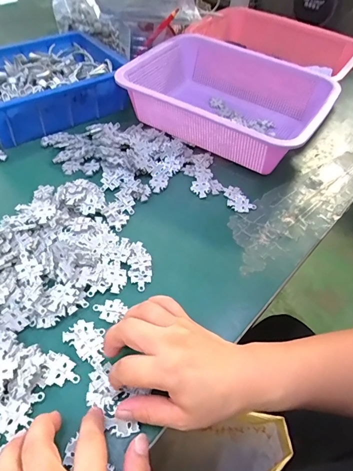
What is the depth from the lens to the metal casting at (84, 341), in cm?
32.7
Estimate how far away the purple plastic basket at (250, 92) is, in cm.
56.0
